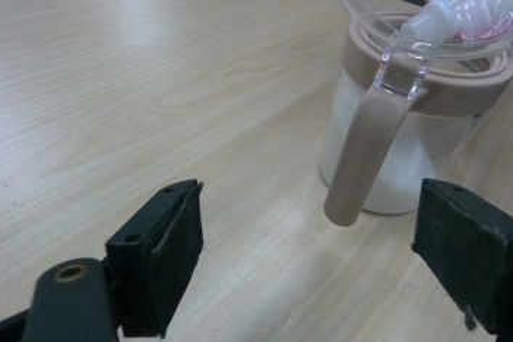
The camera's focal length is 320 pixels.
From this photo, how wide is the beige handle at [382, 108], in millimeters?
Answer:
It's about 17 mm across.
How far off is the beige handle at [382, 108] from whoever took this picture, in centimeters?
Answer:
Somewhere near 12.1 cm.
